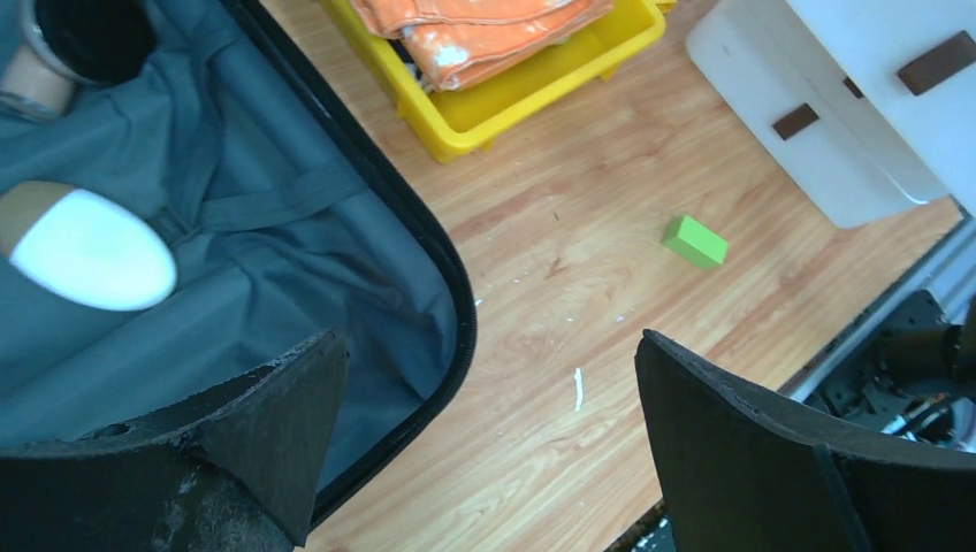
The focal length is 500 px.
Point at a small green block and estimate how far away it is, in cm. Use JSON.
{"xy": [693, 242], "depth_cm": 43.5}
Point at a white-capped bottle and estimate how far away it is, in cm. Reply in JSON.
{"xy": [86, 246], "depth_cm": 29.3}
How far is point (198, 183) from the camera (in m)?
0.319
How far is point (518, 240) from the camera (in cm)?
41.3
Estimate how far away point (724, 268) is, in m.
0.469
